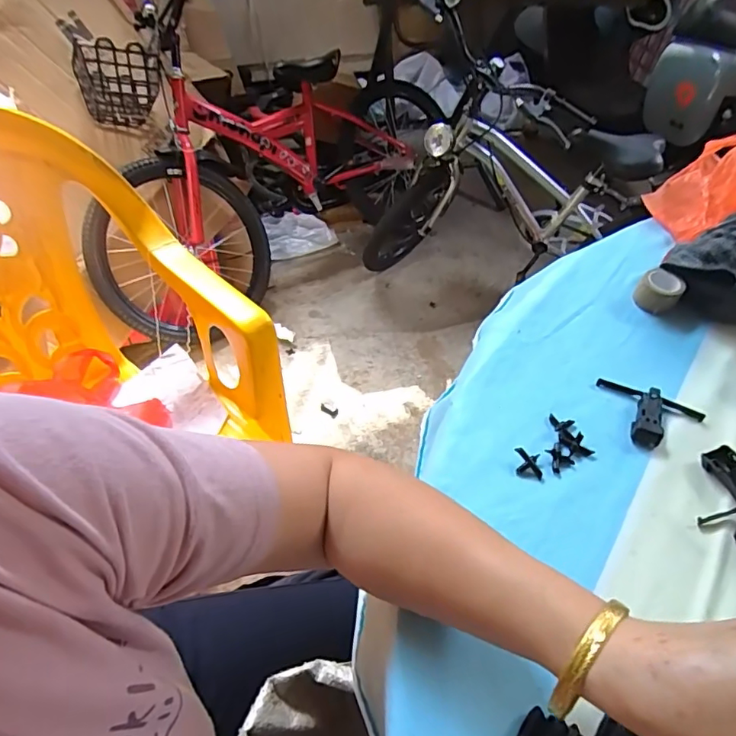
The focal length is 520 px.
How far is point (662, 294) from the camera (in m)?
0.472
